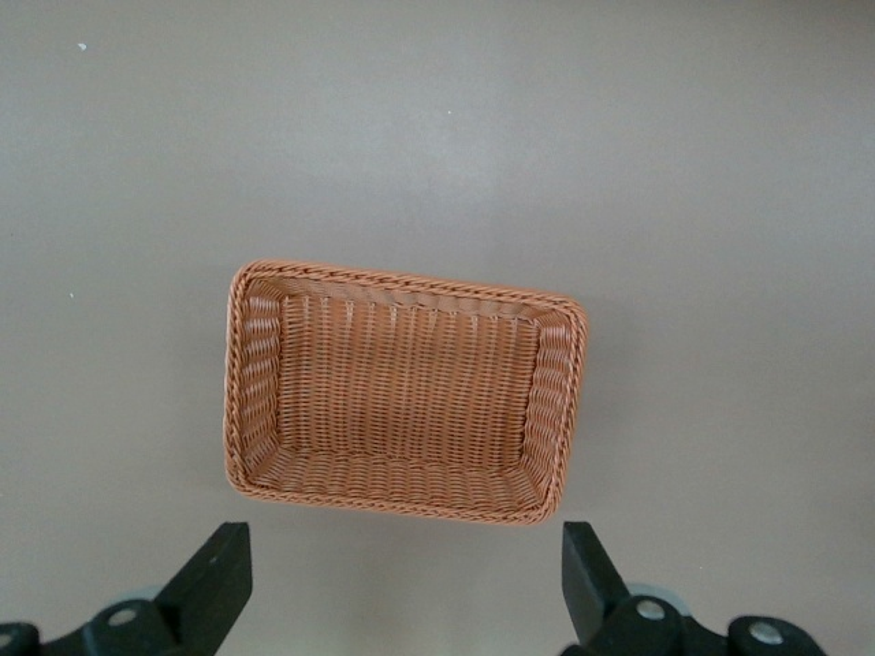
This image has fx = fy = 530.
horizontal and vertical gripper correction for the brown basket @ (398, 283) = 31 mm left and 80 mm up
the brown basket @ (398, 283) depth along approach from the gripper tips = 346 mm
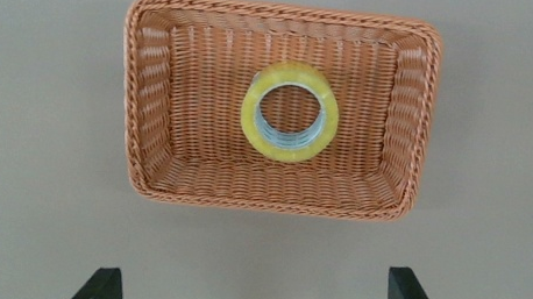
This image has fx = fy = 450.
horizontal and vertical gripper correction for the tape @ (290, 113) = 16 mm right and 19 mm up
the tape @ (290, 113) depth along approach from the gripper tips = 406 mm
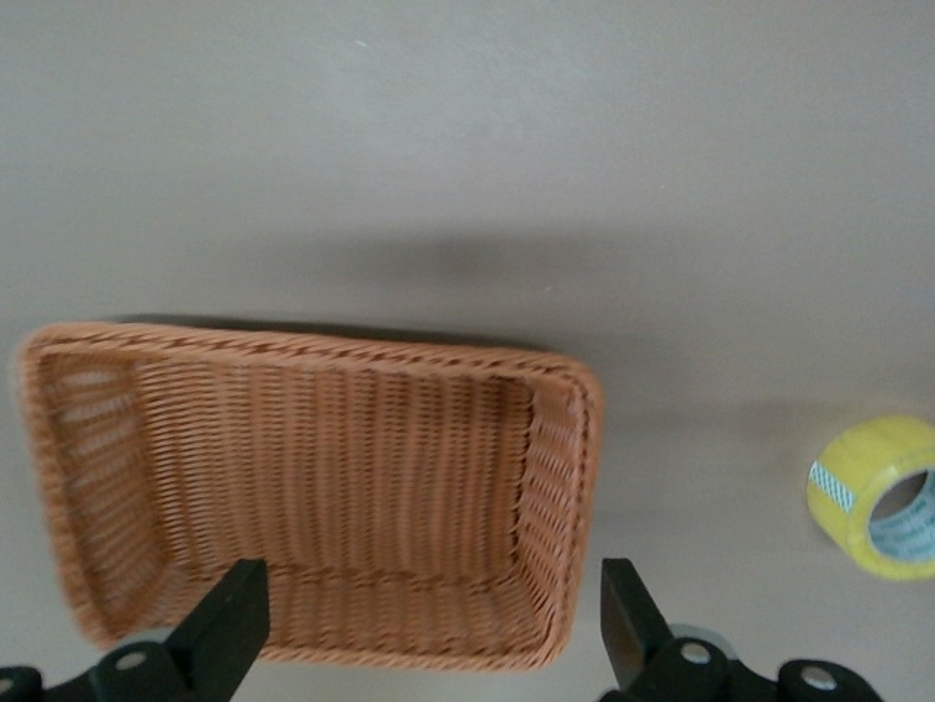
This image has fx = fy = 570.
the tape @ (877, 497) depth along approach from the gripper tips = 218 mm
